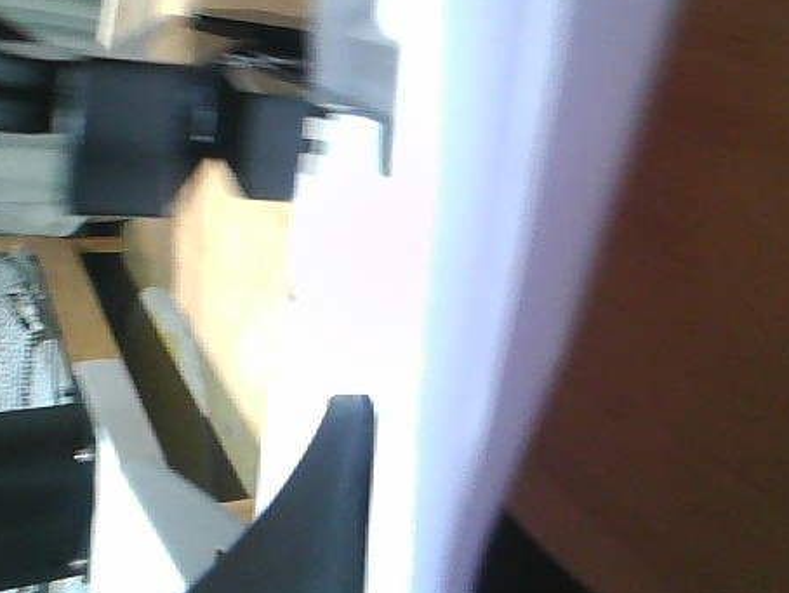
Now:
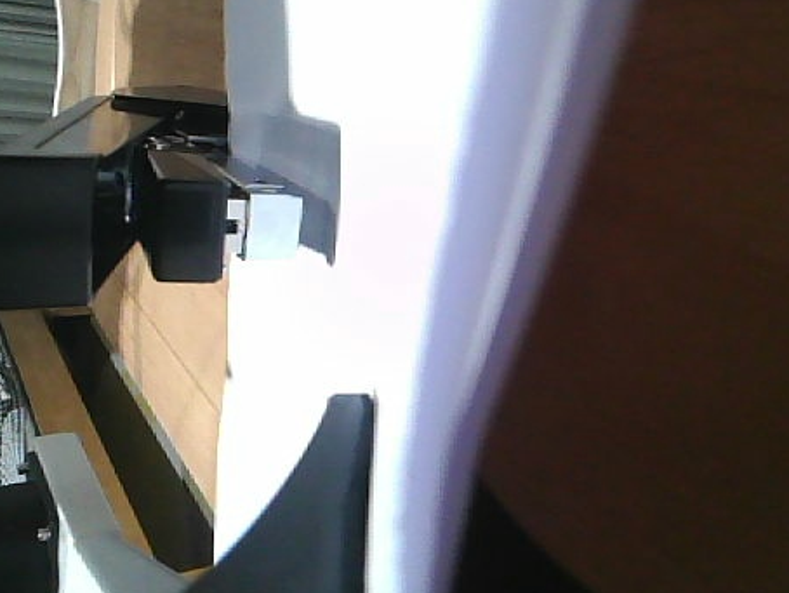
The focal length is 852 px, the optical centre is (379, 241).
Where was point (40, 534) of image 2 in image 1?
[78, 456]
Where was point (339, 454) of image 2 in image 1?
on the gripper
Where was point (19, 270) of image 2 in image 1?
[113, 174]
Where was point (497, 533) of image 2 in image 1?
on the gripper
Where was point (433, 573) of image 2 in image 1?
on the gripper
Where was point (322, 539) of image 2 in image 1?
on the gripper
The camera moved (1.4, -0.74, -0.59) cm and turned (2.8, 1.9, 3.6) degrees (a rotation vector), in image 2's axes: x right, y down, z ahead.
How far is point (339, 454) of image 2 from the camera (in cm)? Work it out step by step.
Match in image 1: it moves with the camera, so can't triangulate
Depth by eye ≈ 9.6 cm
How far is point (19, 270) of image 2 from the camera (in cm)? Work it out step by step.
Match in image 1: (113, 174)
Lens distortion: small
Corrected for the turn = (113, 174) rotated by (-2.8, -1.9, -3.6) degrees = (80, 233)
Shift in x = 80 − 19 = 61 px
Pixels from centre = 80 − 379 = -299 px
Depth = (focal length × move right − pixels from centre × move ahead) ÷ shift = (852 × 1.4 − (-299) × (-0.59)) ÷ 61 = (1192.8 − 176.41) ÷ 61 = 1016.39 ÷ 61 = 16.7 cm
